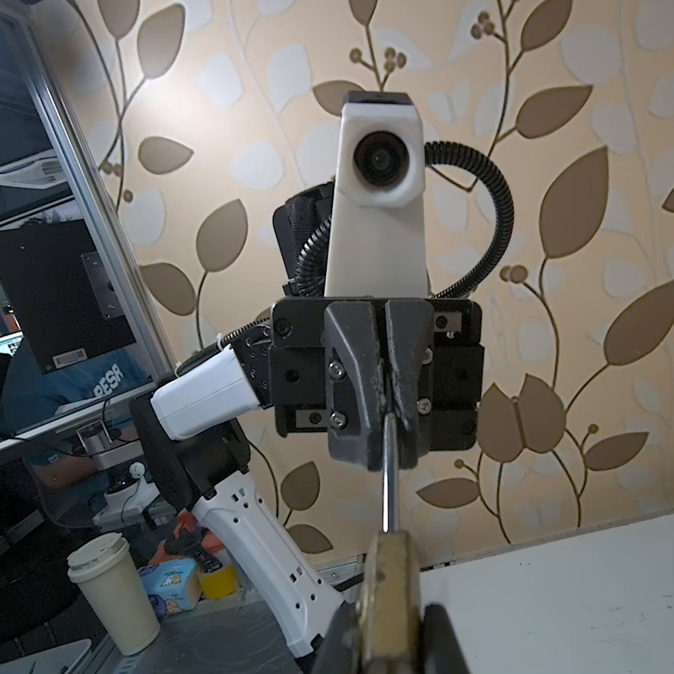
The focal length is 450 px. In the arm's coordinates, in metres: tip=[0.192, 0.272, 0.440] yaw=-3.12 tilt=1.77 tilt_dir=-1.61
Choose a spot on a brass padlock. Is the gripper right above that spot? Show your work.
Brass padlock: at (390, 600)
Where the gripper would land: (387, 630)
Gap right in the picture ≈ 0.003 m
Gap up in the picture ≈ -0.003 m
Picture right, in the arm's axes = (cos(yaw), sin(yaw)) = (cos(-3.12), sin(-3.12)) = (-1.000, -0.022)
Picture up, in the arm's axes = (-sin(yaw), cos(yaw)) = (0.022, -1.000)
Move = gap right · picture right + gap up · picture up = 0.003 · (-1.000, -0.022) + (-0.003) · (0.022, -1.000) = (-0.003, 0.003) m
New position = tip + move = (0.192, 0.272) + (-0.003, 0.003) = (0.189, 0.275) m
Length of the move = √((-0.003)² + 0.003²) = 0.004 m
Lined up (within 0.02 m)? 0.004 < 0.02, so yes
